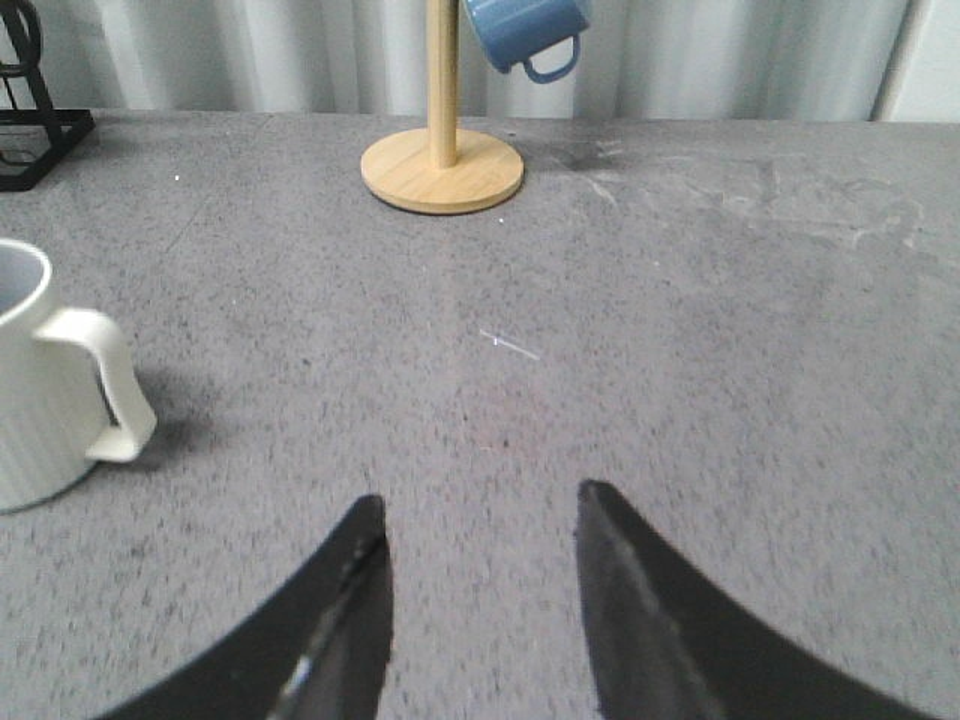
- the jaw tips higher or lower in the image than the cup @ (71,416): lower
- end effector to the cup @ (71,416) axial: 18.5 cm
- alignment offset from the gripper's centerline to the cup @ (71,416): 17.2 cm left, 6.7 cm down
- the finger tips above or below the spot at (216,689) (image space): above
